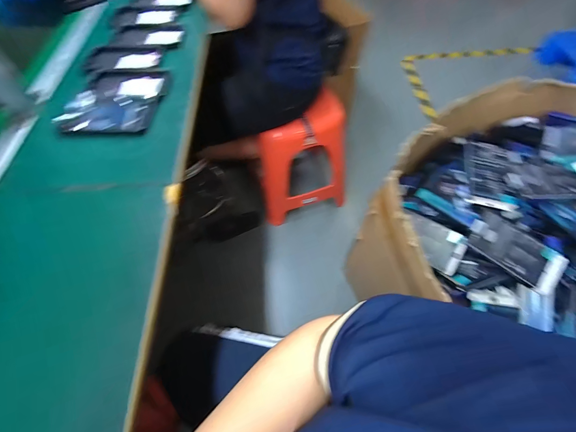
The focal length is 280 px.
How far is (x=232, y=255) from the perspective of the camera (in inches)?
43.90

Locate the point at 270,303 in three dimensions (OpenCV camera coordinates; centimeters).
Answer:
(-6.6, 33.5, 106.5)

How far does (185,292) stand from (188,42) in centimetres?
70.2

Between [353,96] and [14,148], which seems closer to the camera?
[14,148]

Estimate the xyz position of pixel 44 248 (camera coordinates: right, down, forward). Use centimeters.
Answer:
(-42.4, 5.7, 48.1)

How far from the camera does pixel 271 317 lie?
1.04 metres

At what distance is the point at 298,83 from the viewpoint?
0.74 metres

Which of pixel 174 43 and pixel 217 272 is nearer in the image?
pixel 174 43

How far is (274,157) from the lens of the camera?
967mm

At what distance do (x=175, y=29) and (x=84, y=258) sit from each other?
0.56m

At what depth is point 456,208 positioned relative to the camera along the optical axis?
629 millimetres

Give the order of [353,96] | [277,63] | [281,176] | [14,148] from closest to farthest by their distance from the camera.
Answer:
[14,148]
[277,63]
[281,176]
[353,96]

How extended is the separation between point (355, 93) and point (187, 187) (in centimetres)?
90.2

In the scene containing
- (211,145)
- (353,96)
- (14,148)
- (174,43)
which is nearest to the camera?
(14,148)

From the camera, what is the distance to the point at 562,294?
575 mm

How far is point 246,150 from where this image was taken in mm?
936

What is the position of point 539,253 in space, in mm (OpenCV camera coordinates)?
(523, 79, 575)

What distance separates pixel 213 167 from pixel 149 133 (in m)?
0.66

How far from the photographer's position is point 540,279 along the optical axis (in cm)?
57.3

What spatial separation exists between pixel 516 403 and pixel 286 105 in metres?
0.80

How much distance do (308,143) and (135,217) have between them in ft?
1.82

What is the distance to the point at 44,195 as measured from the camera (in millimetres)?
500

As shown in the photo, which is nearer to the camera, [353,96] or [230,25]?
[230,25]
